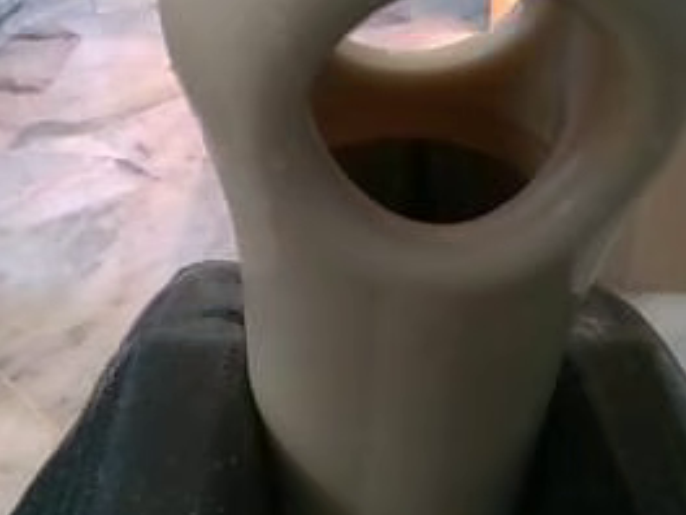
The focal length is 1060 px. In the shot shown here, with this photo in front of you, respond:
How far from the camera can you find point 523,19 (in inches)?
2.68

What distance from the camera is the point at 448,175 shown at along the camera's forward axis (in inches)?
2.86

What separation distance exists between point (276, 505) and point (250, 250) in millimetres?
21

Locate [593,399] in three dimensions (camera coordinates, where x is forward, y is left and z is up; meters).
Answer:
(0.074, -0.017, -0.010)

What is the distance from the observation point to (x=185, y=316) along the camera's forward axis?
7.7 centimetres

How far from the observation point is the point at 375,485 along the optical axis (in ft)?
0.229

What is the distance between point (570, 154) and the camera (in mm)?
62

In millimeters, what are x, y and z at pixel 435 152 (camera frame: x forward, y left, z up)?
(72, -6, 7)

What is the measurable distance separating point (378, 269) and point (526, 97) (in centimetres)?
1.7

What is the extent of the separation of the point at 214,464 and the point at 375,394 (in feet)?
0.036

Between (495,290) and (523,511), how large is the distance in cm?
2.4

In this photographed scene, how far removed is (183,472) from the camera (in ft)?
0.212

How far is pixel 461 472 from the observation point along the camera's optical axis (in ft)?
0.228

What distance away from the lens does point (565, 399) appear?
76mm
